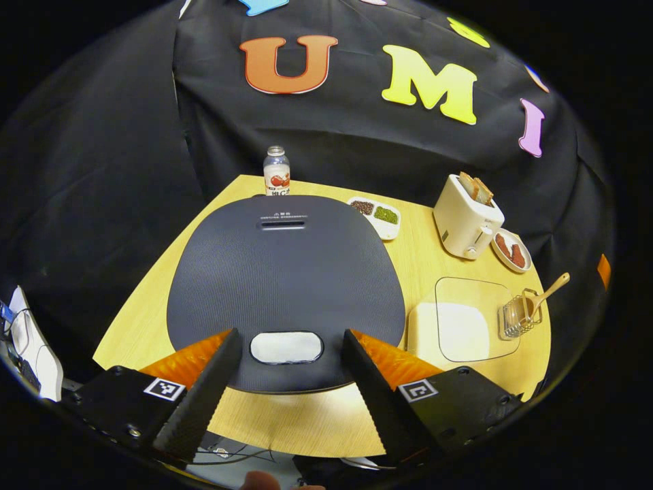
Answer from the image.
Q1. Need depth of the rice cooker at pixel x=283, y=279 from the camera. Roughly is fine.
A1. Estimated at 0.17 m.

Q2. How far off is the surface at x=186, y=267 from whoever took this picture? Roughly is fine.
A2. The depth is 0.16 m.

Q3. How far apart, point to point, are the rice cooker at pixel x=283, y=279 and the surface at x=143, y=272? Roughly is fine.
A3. I get 0.86 m.

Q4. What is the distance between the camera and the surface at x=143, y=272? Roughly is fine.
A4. Roughly 0.65 m.

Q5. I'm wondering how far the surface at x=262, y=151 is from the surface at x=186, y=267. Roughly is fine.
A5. About 0.66 m apart.

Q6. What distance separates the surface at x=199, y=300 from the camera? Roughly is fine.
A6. Looks like 0.15 m.

